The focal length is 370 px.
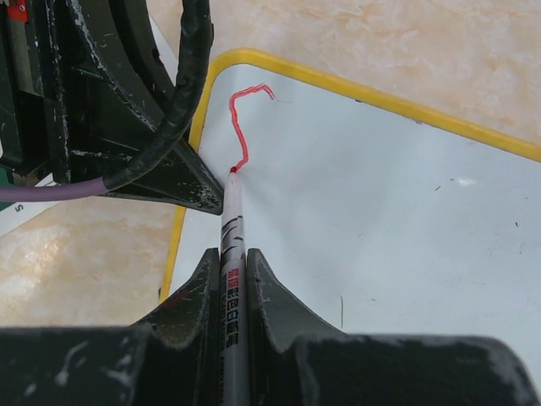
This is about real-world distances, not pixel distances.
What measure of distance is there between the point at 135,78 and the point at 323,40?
0.796 feet

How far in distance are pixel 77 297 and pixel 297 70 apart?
0.26m

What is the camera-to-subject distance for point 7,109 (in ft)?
0.48

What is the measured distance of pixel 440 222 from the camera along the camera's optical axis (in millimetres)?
192

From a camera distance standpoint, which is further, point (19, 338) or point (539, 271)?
point (539, 271)

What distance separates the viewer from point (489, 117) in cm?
35.8

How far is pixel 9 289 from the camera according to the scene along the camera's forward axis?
29.0 cm

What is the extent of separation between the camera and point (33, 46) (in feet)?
0.43

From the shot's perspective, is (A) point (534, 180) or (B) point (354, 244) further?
(B) point (354, 244)

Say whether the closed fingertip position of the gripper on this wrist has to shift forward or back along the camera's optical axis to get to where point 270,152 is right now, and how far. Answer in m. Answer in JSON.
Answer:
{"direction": "forward", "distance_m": 0.031}

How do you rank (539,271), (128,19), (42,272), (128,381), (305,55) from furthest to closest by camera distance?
(305,55)
(42,272)
(539,271)
(128,19)
(128,381)

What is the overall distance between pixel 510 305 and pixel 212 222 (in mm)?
181

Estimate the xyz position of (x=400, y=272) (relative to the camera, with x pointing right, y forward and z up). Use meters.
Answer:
(0.075, 0.216, -0.040)

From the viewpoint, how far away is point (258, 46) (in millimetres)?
342

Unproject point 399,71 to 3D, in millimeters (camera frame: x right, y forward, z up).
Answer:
(121, 354, 124)

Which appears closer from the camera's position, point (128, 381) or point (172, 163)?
point (128, 381)

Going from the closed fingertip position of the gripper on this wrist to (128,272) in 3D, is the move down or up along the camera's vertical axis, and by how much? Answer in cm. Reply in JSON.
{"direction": "down", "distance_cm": 3.8}

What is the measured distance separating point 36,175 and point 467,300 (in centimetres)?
24.3

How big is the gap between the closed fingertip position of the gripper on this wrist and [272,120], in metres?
0.06

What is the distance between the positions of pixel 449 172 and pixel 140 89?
0.479ft

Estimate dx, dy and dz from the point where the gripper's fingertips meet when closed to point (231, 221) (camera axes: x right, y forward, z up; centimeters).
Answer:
(-0.3, 0.3, 1.4)

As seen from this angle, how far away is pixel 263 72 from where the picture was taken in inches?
6.14

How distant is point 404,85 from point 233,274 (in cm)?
30.5

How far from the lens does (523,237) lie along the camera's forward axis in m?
0.19

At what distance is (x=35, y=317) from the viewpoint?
0.951 ft

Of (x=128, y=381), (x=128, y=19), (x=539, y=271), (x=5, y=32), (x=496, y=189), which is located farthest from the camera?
(x=539, y=271)

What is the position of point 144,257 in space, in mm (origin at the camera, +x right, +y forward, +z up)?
(-108, 306, -47)
